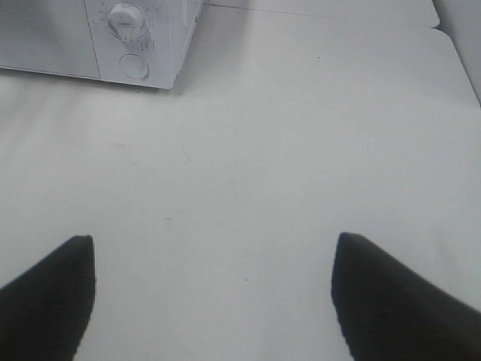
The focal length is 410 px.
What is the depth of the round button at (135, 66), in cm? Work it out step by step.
Actual size ≈ 3.4 cm
Edges: (120, 66), (147, 66)
Size in the image = 147 - 120 = 27 px
Depth = focal length × actual size / size in the image = 410 × 3.4 / 27 = 51.6 cm
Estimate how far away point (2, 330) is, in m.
0.071
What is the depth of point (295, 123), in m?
0.512
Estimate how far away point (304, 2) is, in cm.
70.6
